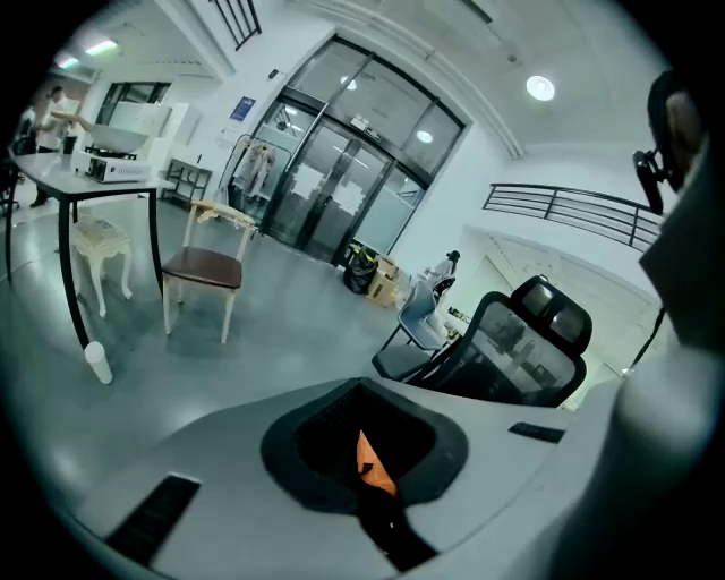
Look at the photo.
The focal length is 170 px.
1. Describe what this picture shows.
A fisheye view of a large indoor room with glass double doors, chairs, a table holding a pan on a portable stove, and a few people in the background.
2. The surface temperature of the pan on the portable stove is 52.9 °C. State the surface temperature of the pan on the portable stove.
The pan's surface temperature is 52.9 °C.
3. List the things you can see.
Chairs, a stool, a table, a portable stove with a pan, a clothes rack, glass doors, a black bag, cardboard boxes, railings, ceiling lights and people.
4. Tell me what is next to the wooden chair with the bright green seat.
The wooden chair's seat is brown, not green.
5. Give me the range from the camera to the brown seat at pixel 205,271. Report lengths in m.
0.65 m
